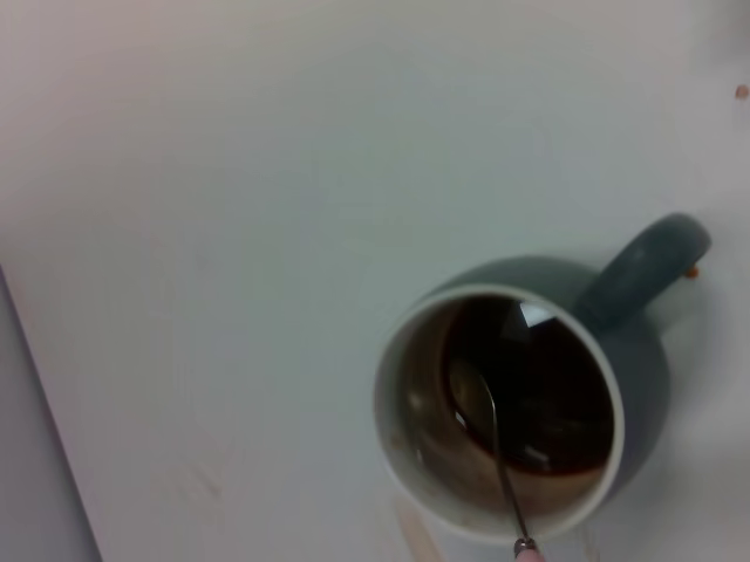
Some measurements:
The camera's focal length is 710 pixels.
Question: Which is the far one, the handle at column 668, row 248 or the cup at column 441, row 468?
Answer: The cup.

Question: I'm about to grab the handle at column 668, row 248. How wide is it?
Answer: 1.6 centimeters.

